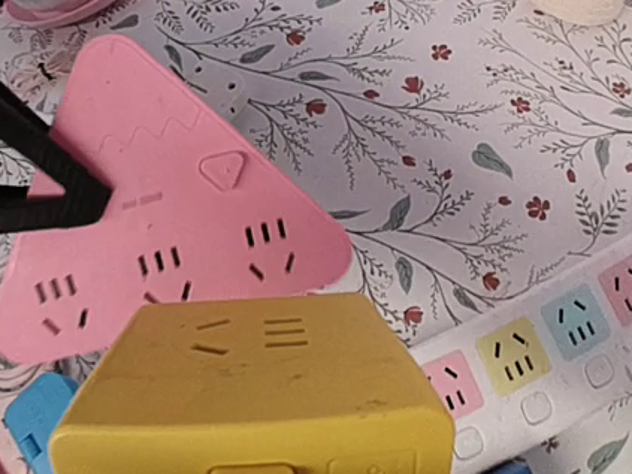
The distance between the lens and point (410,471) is 6.8 centimeters.
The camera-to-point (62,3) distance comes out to 41.3 centimeters.
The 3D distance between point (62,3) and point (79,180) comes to 37.1 centimeters.
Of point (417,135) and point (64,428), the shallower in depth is point (64,428).
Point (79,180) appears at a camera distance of 15.4 centimeters.
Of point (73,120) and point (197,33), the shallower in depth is point (73,120).
